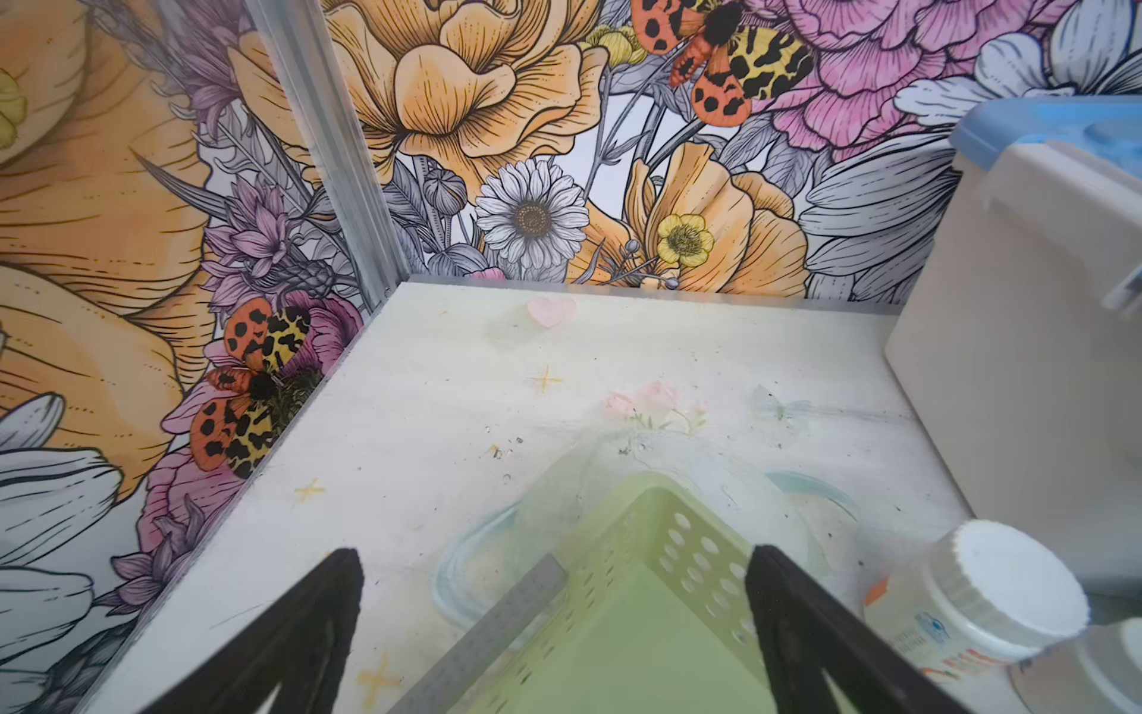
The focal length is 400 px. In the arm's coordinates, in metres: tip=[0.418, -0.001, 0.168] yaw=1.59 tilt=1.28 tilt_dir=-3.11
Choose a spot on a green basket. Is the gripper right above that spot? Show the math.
Green basket: at (648, 641)
Going straight down, the gripper lands at: (578, 689)
Gap right in the image ~ 0.038 m
Gap up in the image ~ 0.019 m
Image right, in the arm's axes = (cos(yaw), sin(yaw)) = (cos(1.59), sin(1.59)) = (-0.019, 1.000)
Image up, in the arm's axes = (-sin(yaw), cos(yaw)) = (-1.000, -0.019)
Move = gap right * image right + gap up * image up = 0.038 * (-0.019, 1.000) + 0.019 * (-1.000, -0.019) = (-0.020, 0.038) m
Target = tip + move = (0.418, -0.001) + (-0.020, 0.038) = (0.398, 0.037) m
Length of the move = sqrt((-0.020)**2 + 0.038**2) = 0.043 m
Lined up (within 0.02 m)? 0.043 >= 0.02, so no
